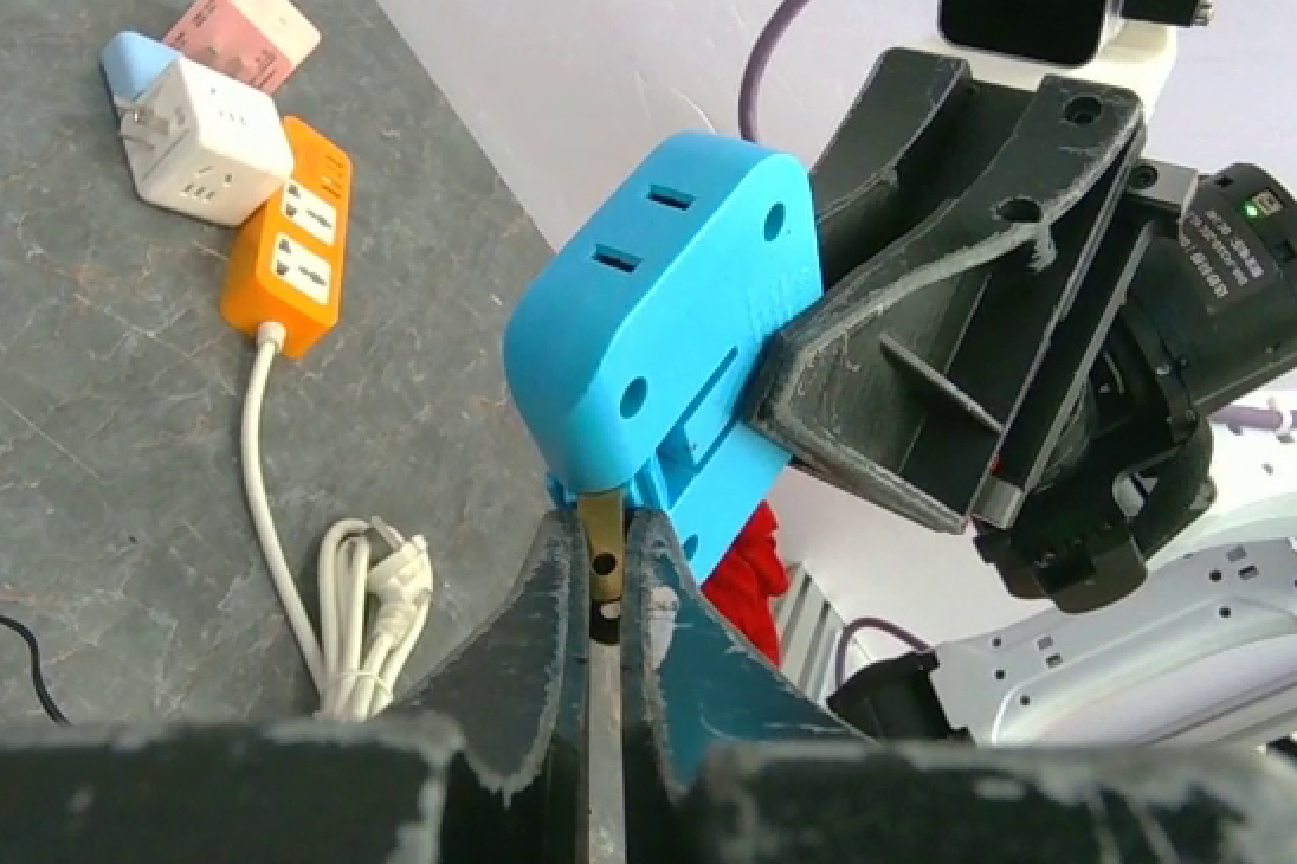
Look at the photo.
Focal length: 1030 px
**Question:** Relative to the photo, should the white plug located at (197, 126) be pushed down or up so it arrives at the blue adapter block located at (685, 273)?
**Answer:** Down.

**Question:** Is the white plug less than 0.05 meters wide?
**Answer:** No.

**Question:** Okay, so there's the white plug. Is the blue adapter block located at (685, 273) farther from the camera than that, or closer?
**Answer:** Closer.

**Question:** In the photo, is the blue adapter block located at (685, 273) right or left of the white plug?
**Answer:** Right.

